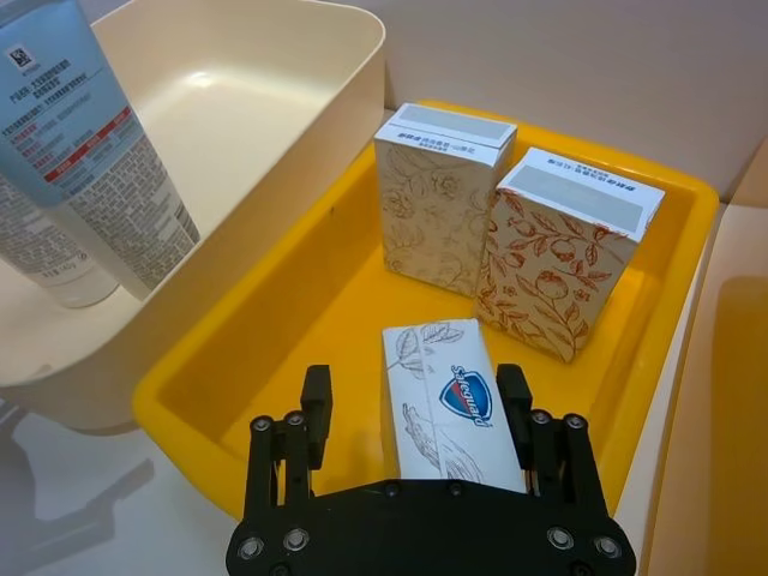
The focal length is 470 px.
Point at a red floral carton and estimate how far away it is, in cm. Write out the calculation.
Location: (557, 251)
Edges: (491, 213), (619, 279)
Apparent span = √((619 − 491)² + (279 − 213)²) = 144 px
True span ≈ 6.1 cm
Depth = focal length × true span / apparent span = 470 × 6.1 / 144 = 19.9 cm
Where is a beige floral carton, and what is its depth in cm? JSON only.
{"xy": [438, 198], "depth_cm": 24.0}
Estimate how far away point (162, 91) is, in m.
0.45
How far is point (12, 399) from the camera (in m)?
0.21
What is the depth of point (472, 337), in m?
0.16
